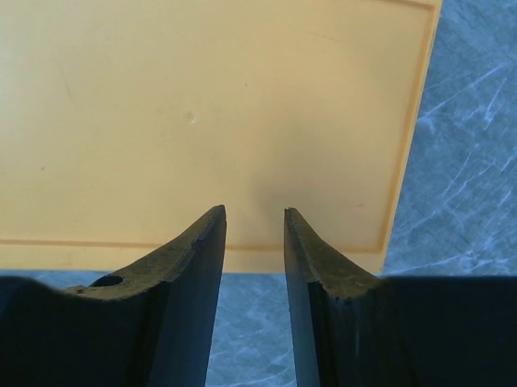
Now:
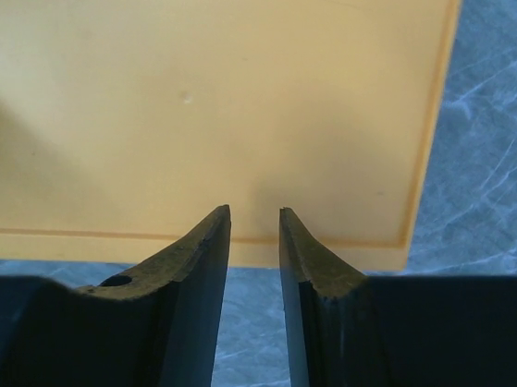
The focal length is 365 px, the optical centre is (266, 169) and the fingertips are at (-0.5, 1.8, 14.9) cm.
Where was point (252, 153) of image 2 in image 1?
[248, 166]
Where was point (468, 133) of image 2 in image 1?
[432, 146]
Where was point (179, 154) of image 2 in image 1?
[183, 169]
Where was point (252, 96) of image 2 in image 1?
[251, 116]
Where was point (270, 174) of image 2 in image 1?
[264, 184]
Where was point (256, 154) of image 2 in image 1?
[252, 167]
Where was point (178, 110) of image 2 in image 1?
[184, 129]
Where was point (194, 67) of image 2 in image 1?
[200, 90]
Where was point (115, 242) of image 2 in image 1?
[120, 251]
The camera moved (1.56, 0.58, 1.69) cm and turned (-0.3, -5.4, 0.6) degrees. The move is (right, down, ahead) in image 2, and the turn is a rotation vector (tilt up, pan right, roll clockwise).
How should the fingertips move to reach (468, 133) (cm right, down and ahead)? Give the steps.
In image 1: (432, 146)
Lens distortion: small
With the camera's turn undone = (432, 146) rotated by (0.3, 5.4, -0.6) degrees = (475, 141)
Shift in y = 141 - 133 = 8 px, too small to triangulate
Estimated depth ≈ 33.1 cm
Right of the camera ≈ 18.5 cm
Down from the camera ≈ -3.4 cm
From the fingertips = (right, down, depth) - fingertips = (18.5, -3.4, 33.1) - (-0.5, 1.8, 14.9) = (19.0, -5.2, 18.2) cm
Would closing now pinch that exact spot? no
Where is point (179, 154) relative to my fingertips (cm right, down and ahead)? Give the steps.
In image 1: (183, 169)
Lens distortion: small
With the camera's turn undone = (183, 169) rotated by (0.3, 5.4, -0.6) degrees = (219, 168)
Shift in x = 219 - 179 = 40 px
Pixels from centre = 219 - 266 = -47 px
Depth = (focal length · move right - pixels from centre · move ahead) / shift = (365 · 1.56 - (-47) · 1.69) / 40 = (569.4 - (-79.43)) / 40 = 648.83 / 40 = 16.2 cm
Right of the camera = (x - centre x) · depth / focal length = (179 - 266) · 16.2 / 365 = -3.9 cm
Down from the camera = (y - centre y) · depth / focal length = (154 - 169) · 16.2 / 365 = -0.7 cm
From the fingertips = (right, down, depth) - fingertips = (-3.9, -0.7, 16.2) - (-0.5, 1.8, 14.9) = (-3.4, -2.5, 1.3) cm
Would closing now pinch that exact spot? no
